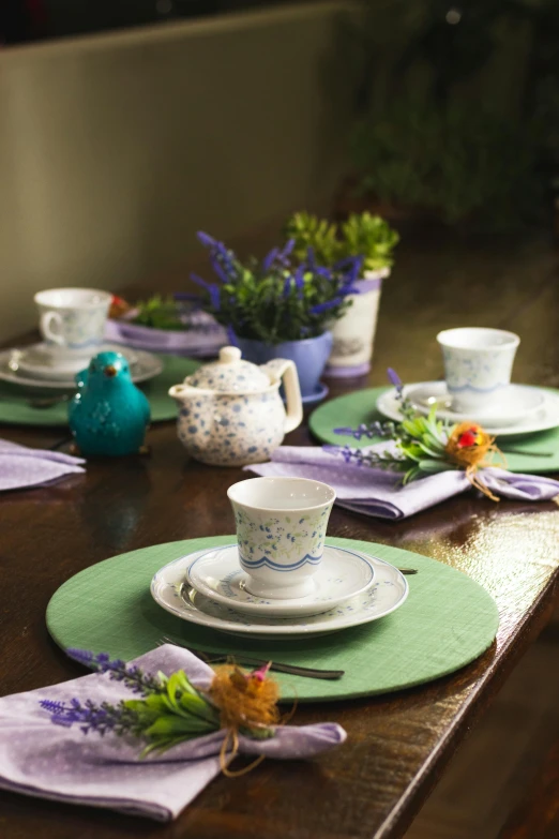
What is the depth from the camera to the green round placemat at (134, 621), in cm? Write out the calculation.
Edges: (45, 613), (498, 624)
Actual span parallel to the image plane ≈ 36.9 cm
Span in pixels = √((498 − 45)² + (624 − 613)²) = 453 px
Focal length ≈ 1930 px
Depth = focal length × actual span ÷ span in pixels = 1930 × 36.9 ÷ 453 = 157.2 cm
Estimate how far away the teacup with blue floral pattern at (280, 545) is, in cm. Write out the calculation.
Edges: (280, 477), (280, 599)
Actual span parallel to the image plane ≈ 9.9 cm
Span in pixels = 599 − 477 = 122 px
Depth = focal length × actual span ÷ span in pixels = 1930 × 9.9 ÷ 122 = 156.6 cm
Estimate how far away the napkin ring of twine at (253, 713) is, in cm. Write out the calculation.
Edges: (227, 664), (245, 774)
Actual span parallel to the image plane ≈ 8.2 cm
Span in pixels = √((245 − 227)² + (774 − 664)²) = 111 px
Depth = focal length × actual span ÷ span in pixels = 1930 × 8.2 ÷ 111 = 142.6 cm
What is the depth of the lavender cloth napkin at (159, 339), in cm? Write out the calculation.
Edges: (105, 333), (227, 334)
Actual span parallel to the image plane ≈ 16.1 cm
Span in pixels = √((227 − 105)² + (334 − 333)²) = 122 px
Depth = focal length × actual span ÷ span in pixels = 1930 × 16.1 ÷ 122 = 254.7 cm
